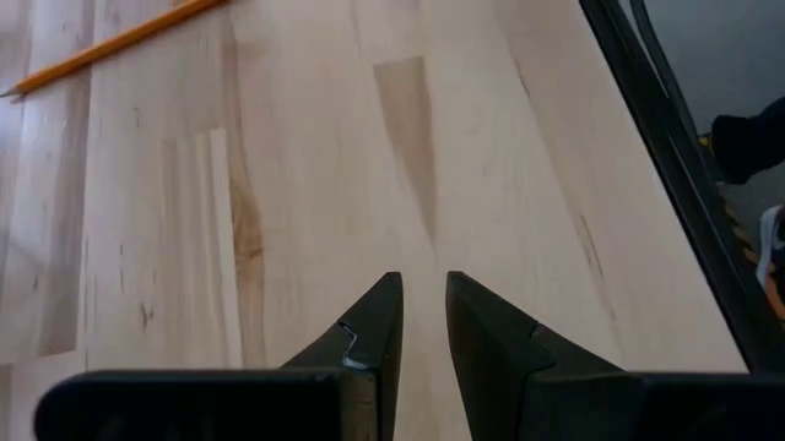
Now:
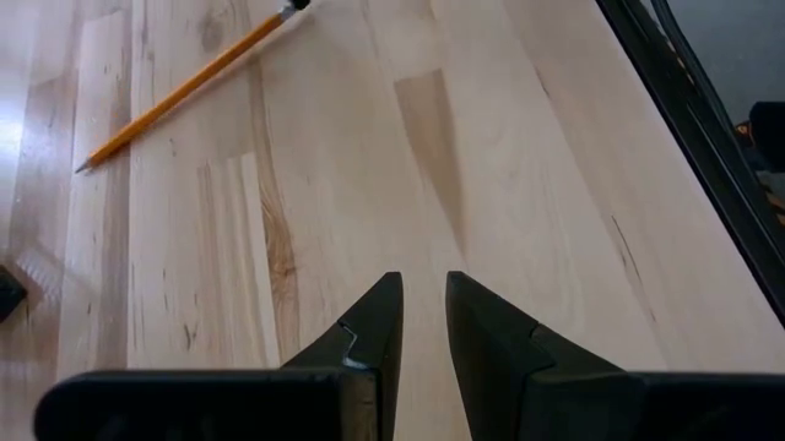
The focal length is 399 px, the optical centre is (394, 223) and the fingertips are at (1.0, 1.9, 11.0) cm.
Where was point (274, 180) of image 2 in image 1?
[244, 158]
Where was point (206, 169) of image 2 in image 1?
[172, 143]
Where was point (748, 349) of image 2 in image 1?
[696, 348]
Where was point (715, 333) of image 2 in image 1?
[668, 332]
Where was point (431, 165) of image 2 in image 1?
[407, 155]
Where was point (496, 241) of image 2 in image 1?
[466, 233]
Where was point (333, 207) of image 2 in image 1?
[303, 189]
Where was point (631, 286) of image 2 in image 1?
[594, 284]
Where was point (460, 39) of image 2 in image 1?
[443, 27]
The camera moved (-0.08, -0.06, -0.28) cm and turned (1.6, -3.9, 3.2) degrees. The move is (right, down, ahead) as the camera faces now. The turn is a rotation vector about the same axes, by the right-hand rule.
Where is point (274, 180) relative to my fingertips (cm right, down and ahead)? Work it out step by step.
In image 1: (244, 158)
Lens distortion: small
With the camera's turn undone = (244, 158) rotated by (-1.6, 3.9, -3.2) degrees = (272, 178)
Parallax in x = 272 - 274 = -2 px, too small to triangulate
Depth ≈ 24.7 cm
Right of the camera = (x - centre x) * depth / focal length = (274 - 394) * 24.7 / 399 = -7.4 cm
Down from the camera = (y - centre y) * depth / focal length = (180 - 223) * 24.7 / 399 = -2.7 cm
From the fingertips = (right, down, depth) - fingertips = (-7.4, -2.7, 24.7) - (1.0, 1.9, 11.0) = (-8.4, -4.6, 13.7) cm
Between the fingers? no
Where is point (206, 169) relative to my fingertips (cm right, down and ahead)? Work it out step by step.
In image 1: (172, 143)
Lens distortion: small
With the camera's turn undone = (172, 143) rotated by (-1.6, 3.9, -3.2) degrees = (204, 168)
Parallax in x = 204 - 206 = -2 px, too small to triangulate
Depth ≈ 25.7 cm
Right of the camera = (x - centre x) * depth / focal length = (206 - 394) * 25.7 / 399 = -12.1 cm
Down from the camera = (y - centre y) * depth / focal length = (169 - 223) * 25.7 / 399 = -3.5 cm
From the fingertips = (right, down, depth) - fingertips = (-12.1, -3.5, 25.7) - (1.0, 1.9, 11.0) = (-13.1, -5.4, 14.7) cm
Between the fingers? no
